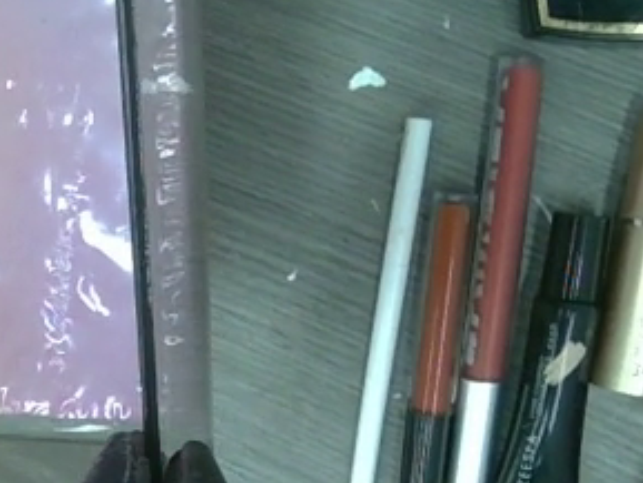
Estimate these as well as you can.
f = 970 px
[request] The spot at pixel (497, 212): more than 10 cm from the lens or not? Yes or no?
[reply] Yes
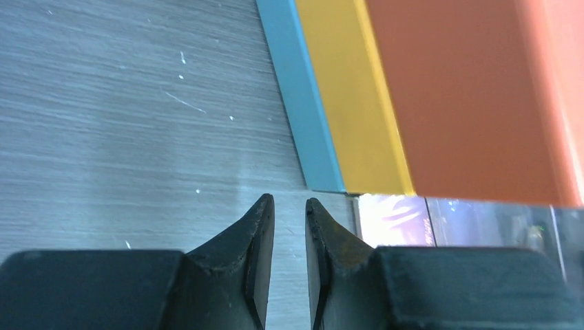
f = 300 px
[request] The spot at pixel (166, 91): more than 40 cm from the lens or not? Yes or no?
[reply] No
